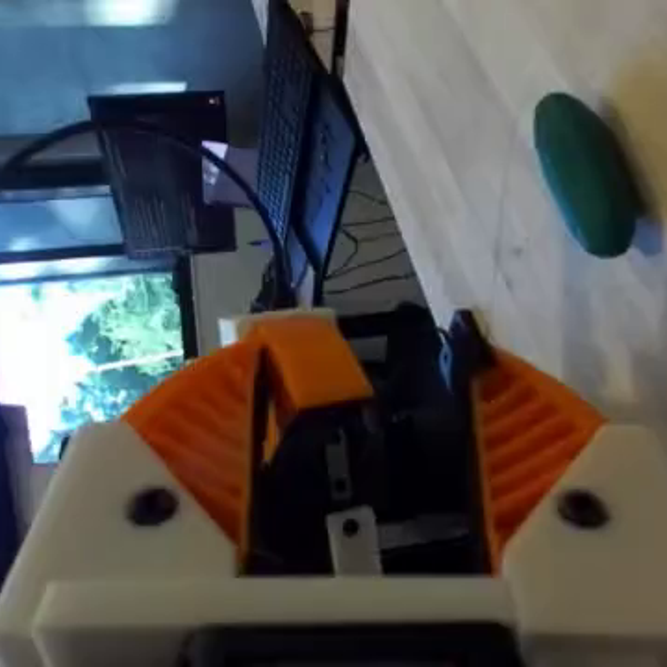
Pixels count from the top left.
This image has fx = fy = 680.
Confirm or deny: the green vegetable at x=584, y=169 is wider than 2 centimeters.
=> Yes.
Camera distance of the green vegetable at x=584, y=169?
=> 29.5 centimeters.
